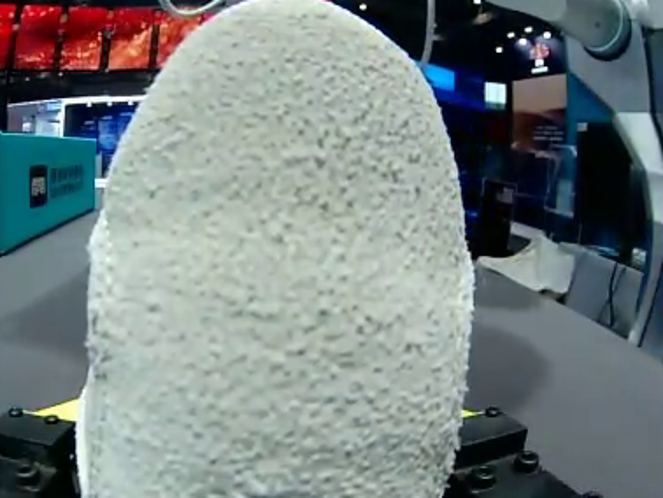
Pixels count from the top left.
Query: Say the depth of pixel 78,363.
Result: 15.7 cm
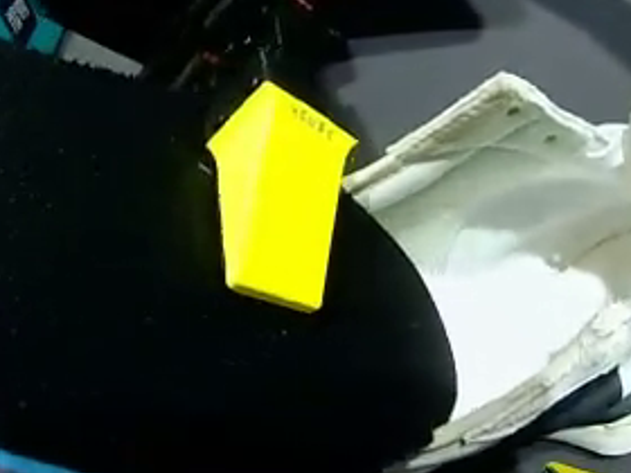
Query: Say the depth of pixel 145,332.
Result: 6.5 cm
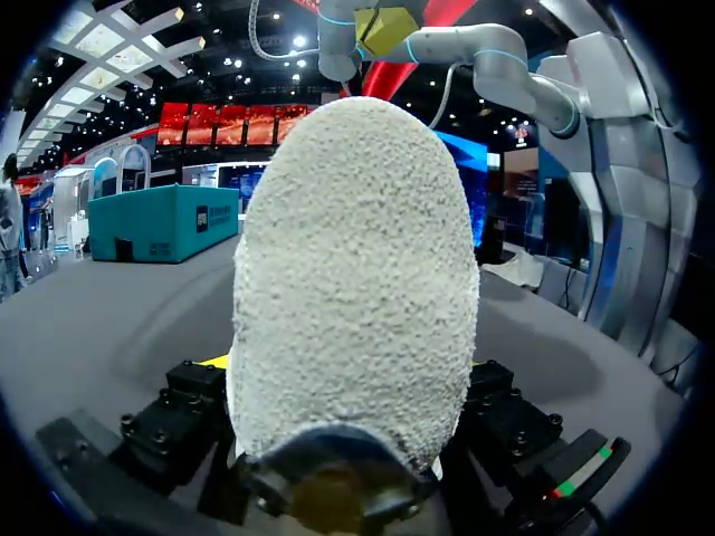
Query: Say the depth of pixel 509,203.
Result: 406.1 cm
